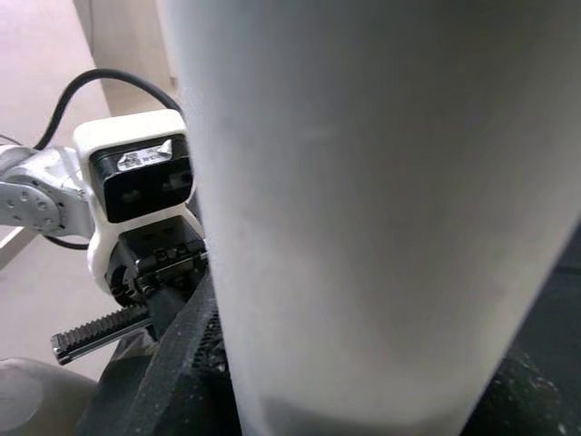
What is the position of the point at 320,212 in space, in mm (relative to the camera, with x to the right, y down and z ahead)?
(4, 0, 45)

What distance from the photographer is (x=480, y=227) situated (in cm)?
4.5

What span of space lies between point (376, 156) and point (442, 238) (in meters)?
0.014

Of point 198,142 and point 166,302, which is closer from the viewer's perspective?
point 198,142

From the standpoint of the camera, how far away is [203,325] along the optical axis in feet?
0.218

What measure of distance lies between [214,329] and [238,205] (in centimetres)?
2.8

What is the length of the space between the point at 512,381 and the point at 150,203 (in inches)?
6.14

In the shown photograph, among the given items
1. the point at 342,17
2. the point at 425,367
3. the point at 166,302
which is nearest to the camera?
the point at 342,17

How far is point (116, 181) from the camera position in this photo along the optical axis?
0.155 m

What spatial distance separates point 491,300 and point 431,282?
0.011 m

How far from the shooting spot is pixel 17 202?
24.8 centimetres

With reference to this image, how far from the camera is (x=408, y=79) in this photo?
3.8 centimetres

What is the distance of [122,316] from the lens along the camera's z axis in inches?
8.14

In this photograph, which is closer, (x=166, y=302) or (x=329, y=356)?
(x=329, y=356)

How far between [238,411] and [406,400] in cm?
2.9

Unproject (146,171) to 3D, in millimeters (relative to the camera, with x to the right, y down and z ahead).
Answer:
(-62, -19, 159)

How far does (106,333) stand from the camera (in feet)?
0.668

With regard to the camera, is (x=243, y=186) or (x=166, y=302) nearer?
(x=243, y=186)

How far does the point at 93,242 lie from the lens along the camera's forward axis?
205mm

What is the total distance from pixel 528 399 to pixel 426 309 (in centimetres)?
3.1

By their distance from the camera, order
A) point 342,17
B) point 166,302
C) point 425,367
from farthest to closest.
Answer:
point 166,302 > point 425,367 > point 342,17

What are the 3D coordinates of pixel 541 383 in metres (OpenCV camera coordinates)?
(0.043, 0.029, 0.064)

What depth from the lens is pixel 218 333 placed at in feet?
0.215
